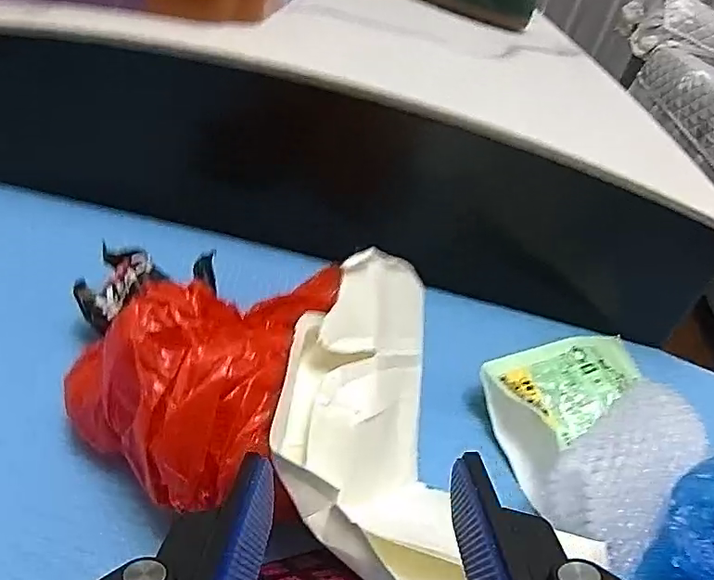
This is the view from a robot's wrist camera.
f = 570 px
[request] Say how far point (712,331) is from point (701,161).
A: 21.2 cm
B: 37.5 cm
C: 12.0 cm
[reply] B
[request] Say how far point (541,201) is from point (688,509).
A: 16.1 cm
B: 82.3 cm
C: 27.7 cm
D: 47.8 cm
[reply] A
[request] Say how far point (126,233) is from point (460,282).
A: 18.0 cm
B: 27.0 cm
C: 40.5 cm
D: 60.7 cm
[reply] A
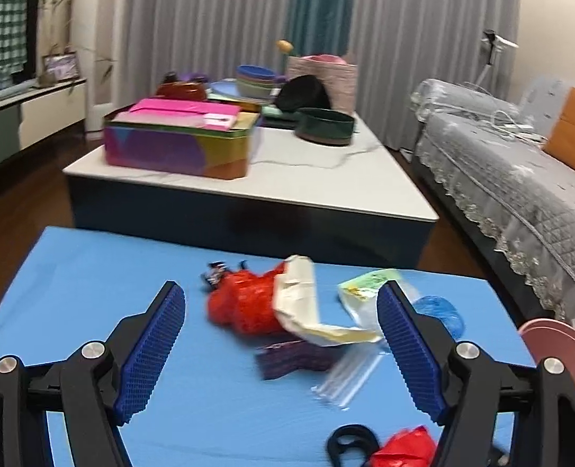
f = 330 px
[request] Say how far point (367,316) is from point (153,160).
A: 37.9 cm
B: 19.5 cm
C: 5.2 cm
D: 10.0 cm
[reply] A
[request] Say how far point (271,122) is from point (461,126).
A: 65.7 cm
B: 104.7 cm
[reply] B
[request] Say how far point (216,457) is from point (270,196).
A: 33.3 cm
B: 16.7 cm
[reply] A
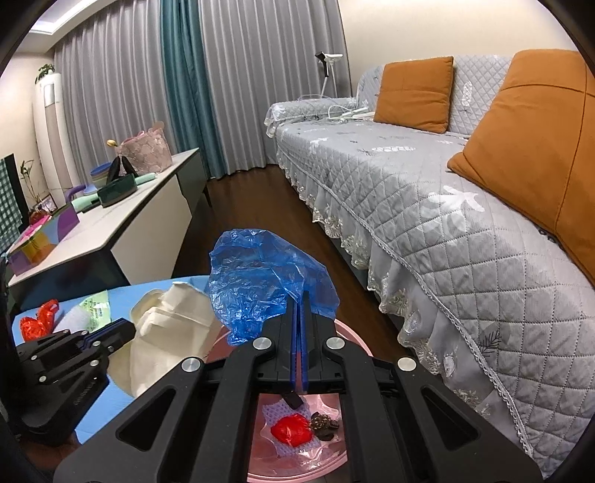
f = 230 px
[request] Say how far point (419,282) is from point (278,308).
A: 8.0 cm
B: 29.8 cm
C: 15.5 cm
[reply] B
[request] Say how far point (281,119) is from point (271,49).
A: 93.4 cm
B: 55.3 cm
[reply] A
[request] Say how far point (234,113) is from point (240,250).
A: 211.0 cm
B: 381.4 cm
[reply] A
